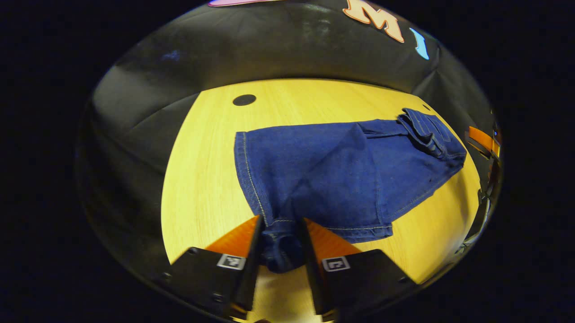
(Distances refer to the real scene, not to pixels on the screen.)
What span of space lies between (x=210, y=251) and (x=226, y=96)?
0.379 meters

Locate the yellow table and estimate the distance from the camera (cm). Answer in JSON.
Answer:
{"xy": [197, 170], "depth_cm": 19.5}

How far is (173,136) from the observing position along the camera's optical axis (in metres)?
0.401

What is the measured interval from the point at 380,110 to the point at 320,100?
0.623ft

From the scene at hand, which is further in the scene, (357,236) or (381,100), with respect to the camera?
(381,100)

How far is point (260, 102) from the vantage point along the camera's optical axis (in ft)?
0.981

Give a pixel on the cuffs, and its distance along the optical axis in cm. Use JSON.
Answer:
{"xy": [275, 233], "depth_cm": 11.7}

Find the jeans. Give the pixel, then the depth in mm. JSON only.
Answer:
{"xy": [341, 170], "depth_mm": 177}

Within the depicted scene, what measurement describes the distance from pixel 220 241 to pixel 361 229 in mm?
142

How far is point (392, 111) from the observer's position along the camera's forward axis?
337 millimetres

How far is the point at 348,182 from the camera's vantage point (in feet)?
0.553

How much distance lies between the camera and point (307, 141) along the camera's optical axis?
210 mm

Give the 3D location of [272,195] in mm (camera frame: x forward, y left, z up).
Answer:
(158, 16, -40)

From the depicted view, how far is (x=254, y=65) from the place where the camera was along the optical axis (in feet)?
0.971

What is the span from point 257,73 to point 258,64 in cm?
3.6

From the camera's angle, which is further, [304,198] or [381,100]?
[381,100]

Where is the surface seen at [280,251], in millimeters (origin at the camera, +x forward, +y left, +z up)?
(107, 6, -88)

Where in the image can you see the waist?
(426,132)

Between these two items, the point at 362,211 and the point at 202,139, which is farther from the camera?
the point at 202,139

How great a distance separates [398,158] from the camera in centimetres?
19.8

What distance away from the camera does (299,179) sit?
0.173 meters
